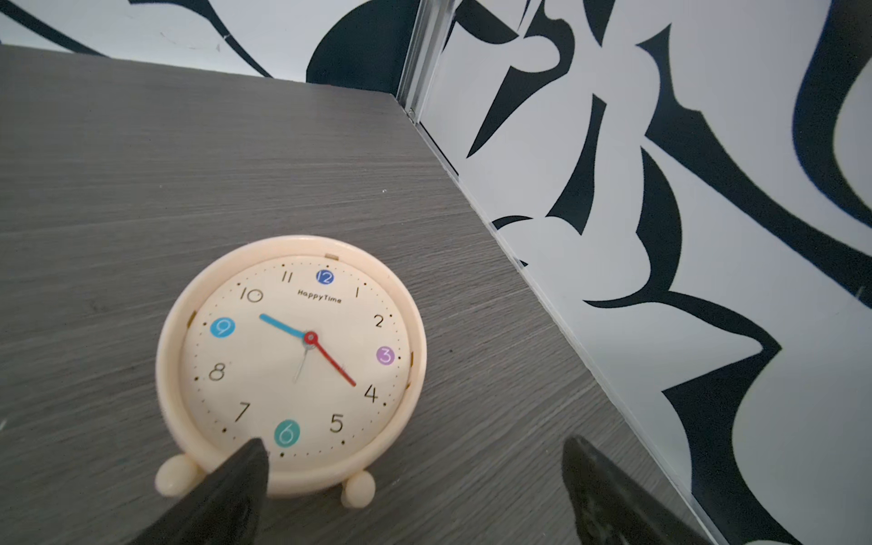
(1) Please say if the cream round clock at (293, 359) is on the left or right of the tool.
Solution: Left
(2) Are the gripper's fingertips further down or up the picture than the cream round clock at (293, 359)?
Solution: Down
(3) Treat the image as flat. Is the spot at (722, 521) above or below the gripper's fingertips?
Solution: Below
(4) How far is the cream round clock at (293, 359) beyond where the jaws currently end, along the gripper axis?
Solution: Roughly 4.9 centimetres
